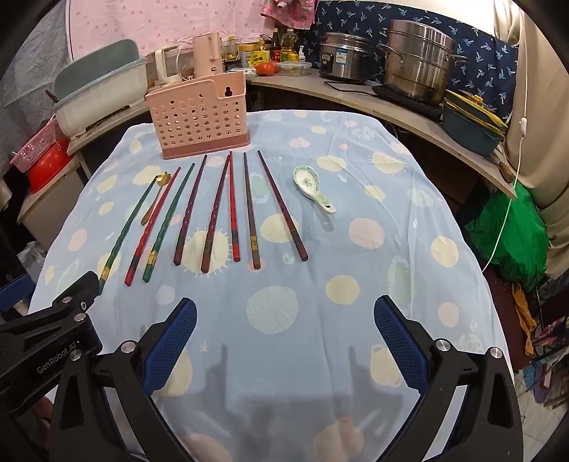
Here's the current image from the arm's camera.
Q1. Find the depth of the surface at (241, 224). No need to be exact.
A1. About 27 cm from the camera.

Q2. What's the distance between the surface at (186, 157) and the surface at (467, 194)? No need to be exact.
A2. Best guess: 83 cm.

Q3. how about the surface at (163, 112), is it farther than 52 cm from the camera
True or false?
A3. False.

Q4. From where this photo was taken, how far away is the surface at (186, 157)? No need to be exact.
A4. It's about 38 cm away.

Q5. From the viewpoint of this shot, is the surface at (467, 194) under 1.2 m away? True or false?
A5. True.

